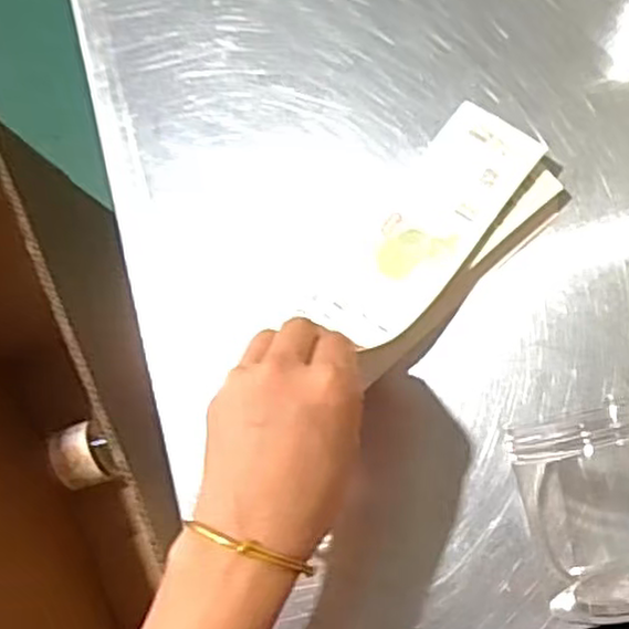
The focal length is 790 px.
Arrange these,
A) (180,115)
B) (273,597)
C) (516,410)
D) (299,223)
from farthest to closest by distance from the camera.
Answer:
(180,115) → (299,223) → (516,410) → (273,597)

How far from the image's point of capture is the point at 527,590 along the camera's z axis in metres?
0.370

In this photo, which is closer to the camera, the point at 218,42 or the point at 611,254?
the point at 611,254

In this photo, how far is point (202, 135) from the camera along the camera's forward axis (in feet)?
1.577

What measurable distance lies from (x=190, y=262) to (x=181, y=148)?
69 millimetres

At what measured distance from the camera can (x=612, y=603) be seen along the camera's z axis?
0.317 m

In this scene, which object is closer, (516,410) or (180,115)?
(516,410)

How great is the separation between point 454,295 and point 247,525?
0.523 ft

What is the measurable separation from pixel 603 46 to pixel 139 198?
269 mm

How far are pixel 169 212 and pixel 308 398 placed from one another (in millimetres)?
196

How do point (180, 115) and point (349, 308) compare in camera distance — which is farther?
point (180, 115)

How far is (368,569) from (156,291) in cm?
18.9

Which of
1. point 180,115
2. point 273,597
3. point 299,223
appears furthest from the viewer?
point 180,115

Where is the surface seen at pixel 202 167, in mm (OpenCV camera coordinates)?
(-57, -79, 476)

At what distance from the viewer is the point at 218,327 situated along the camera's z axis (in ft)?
1.455

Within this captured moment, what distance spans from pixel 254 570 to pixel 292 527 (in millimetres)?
22

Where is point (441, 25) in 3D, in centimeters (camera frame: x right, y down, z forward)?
(7.3, -15.8, 45.1)

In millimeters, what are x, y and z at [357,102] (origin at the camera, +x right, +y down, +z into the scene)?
(27, -115, 454)

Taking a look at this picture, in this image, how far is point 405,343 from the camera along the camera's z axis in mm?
399

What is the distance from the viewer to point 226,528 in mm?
320

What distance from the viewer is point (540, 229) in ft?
1.326

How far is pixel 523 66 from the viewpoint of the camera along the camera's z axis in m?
0.431

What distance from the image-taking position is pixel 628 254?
1.280ft
